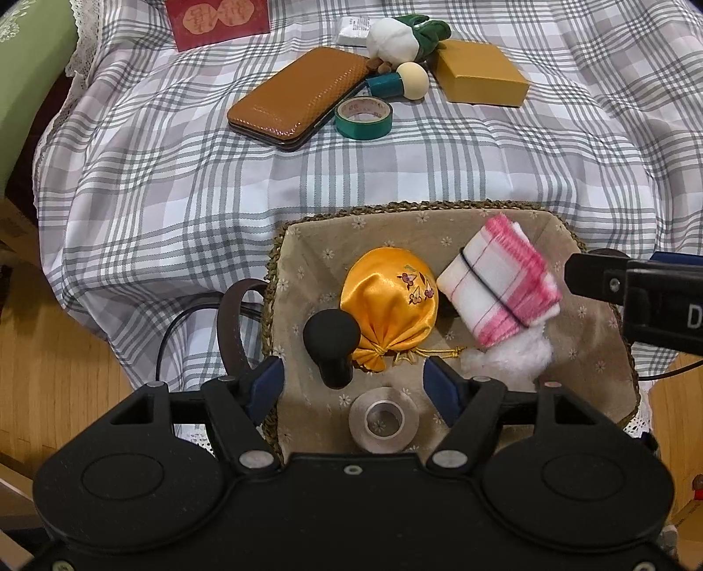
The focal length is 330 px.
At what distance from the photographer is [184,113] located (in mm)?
264

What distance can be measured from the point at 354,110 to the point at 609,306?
25.4 centimetres

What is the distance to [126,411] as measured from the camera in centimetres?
7.0

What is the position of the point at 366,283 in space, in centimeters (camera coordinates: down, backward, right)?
(-0.3, -22.1, 0.7)

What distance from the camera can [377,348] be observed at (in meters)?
0.232

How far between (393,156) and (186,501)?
0.240 meters

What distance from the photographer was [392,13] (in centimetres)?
35.3

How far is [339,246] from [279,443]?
14.4 cm

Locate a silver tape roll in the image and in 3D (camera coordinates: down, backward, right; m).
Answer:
[383, 419], at (0.093, -0.217, 0.020)

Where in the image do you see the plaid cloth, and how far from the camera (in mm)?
(307, 175), 226 mm

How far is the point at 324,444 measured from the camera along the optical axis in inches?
7.07

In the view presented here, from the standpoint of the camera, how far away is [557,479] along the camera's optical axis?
0.046 m

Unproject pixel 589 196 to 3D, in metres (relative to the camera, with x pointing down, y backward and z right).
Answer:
(-0.084, -0.238, 0.217)

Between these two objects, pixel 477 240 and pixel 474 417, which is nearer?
pixel 474 417

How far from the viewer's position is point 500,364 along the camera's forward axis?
0.213 meters

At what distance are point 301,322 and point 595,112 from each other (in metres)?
0.394

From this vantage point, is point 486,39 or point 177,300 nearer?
point 177,300

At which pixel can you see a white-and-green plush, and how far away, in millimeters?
[404,34], 231 millimeters

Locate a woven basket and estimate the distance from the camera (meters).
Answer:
(346, 215), 0.224 meters

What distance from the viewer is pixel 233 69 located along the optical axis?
30.0 centimetres

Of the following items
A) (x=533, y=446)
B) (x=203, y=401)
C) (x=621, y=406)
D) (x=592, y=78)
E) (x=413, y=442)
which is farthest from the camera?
(x=592, y=78)

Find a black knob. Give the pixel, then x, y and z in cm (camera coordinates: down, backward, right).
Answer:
(332, 340), at (3.5, -21.1, -1.5)

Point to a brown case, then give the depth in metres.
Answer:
[298, 96], 0.246 metres
